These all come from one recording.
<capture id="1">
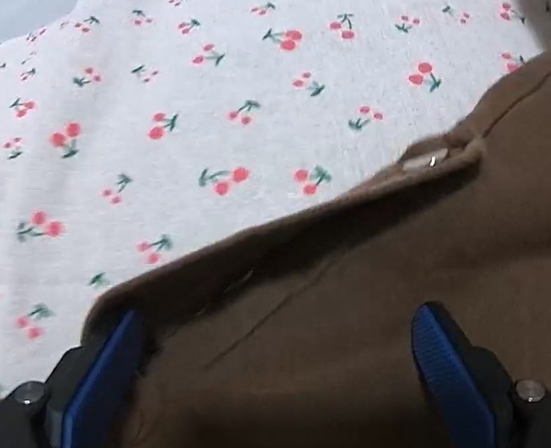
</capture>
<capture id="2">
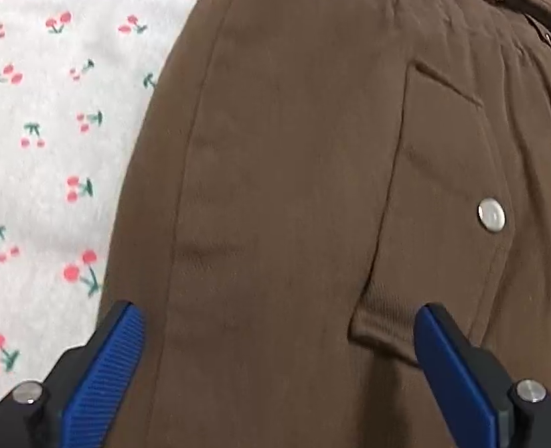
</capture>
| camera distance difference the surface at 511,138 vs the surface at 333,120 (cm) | 3 |
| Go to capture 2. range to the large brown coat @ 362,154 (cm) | 16 |
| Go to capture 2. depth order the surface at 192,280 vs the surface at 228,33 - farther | surface at 228,33 |
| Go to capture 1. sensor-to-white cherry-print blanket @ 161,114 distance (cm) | 14 |
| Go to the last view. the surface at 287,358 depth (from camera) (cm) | 12 |
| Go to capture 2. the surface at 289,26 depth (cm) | 17 |
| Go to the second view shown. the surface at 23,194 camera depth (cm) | 12 |
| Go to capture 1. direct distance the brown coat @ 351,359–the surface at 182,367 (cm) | 4 |
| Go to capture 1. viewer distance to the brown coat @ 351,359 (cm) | 10 |
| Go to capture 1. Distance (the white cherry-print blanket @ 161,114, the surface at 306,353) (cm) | 10 |
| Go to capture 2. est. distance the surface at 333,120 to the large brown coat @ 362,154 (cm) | 2 |
